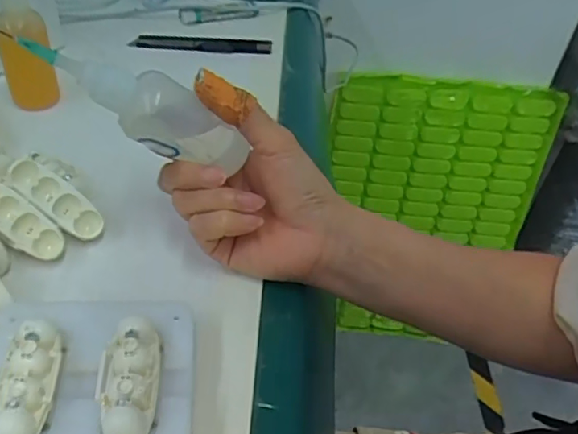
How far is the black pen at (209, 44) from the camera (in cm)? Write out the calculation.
Edges: (131, 41), (271, 48)
Real span parallel to the image plane ≈ 12.8 cm
Span in pixels = √((271 − 131)² + (48 − 41)²) = 140 px
Focal length ≈ 570 px
Distance from the camera = focal length × real span / span in pixels = 570 × 12.8 / 140 = 52.1 cm
